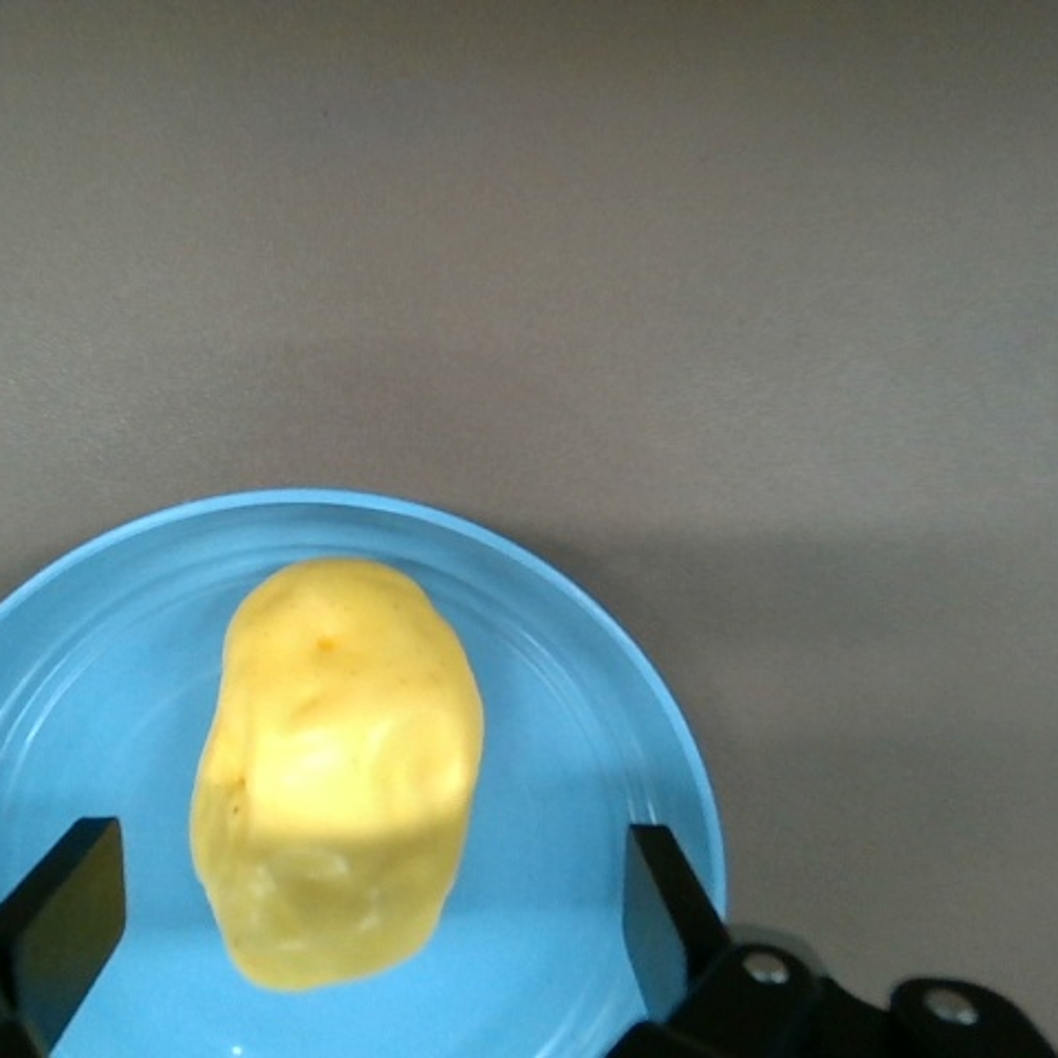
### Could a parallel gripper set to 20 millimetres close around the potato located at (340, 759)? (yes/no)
No.

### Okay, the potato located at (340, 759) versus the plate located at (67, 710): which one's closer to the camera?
potato

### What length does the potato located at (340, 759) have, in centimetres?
9.0

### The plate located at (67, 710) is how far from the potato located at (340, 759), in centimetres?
8.1

